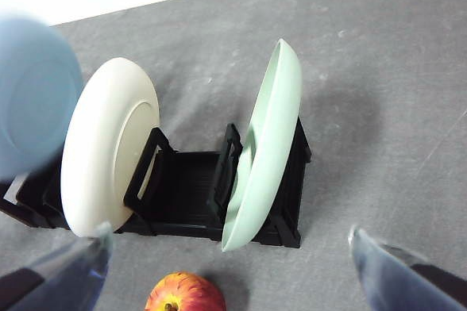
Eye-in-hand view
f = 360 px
Is the plate at pixel 268,140 within a radius of 300 mm around the gripper fingertips? Answer yes or no. Yes
